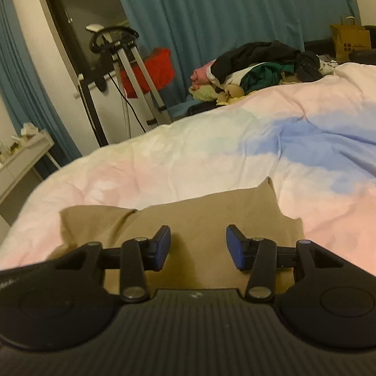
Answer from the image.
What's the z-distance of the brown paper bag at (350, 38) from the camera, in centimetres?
I'd say 85.6 cm.
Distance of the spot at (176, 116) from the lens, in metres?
Somewhere near 1.184 m.
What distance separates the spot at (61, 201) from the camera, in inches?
The camera is 16.1 in from the spot at (61, 201).
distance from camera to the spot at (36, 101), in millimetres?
Around 1424 mm.
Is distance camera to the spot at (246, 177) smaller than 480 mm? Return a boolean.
true
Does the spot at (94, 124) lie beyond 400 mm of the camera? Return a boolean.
true
